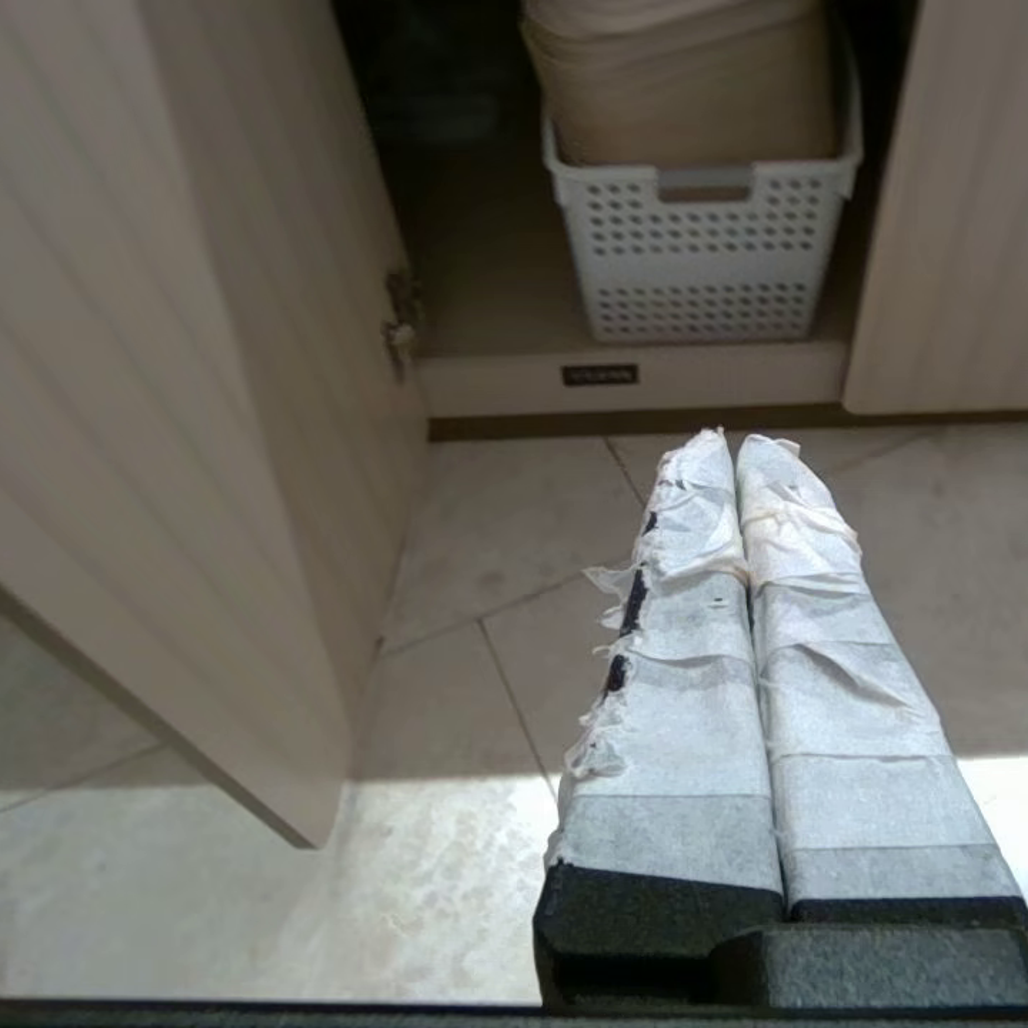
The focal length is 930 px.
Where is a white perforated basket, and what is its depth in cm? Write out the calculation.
Location: (701, 269)
Endpoints: (571, 244), (842, 203)
Size in the image = √((842 − 571)² + (244 − 203)²) = 274 px
Physical size ≈ 23.6 cm
Depth = focal length × physical size / size in the image = 930 × 23.6 / 274 = 80.1 cm
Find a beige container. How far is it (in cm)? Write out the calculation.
Location: (694, 90)
Endpoints: (543, 83), (830, 83)
Size in the image = 830 − 543 = 287 px
Physical size ≈ 23.4 cm
Depth = focal length × physical size / size in the image = 930 × 23.4 / 287 = 75.8 cm
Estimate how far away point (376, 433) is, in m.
0.756
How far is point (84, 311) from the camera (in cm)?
41.7
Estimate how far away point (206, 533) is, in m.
0.518
